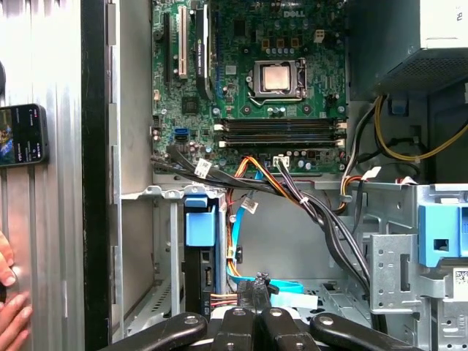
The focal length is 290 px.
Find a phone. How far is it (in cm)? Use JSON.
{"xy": [23, 135], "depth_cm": 37.6}
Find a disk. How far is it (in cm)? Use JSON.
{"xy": [199, 253], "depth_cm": 23.2}
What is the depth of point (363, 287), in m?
0.249
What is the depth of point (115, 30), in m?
0.217
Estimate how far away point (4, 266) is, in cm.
37.1
